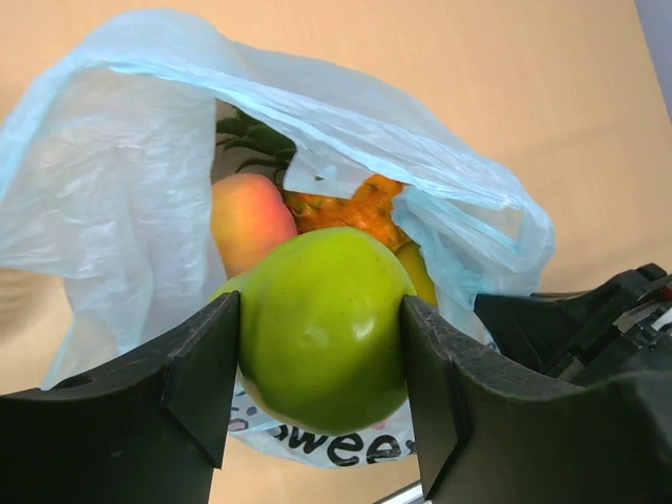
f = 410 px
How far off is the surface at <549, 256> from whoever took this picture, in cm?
24.3 cm
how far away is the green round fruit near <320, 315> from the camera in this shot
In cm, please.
12.1 cm
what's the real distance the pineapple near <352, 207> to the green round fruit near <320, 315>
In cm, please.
17.5 cm
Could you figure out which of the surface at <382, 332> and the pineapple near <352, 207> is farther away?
The pineapple near <352, 207>
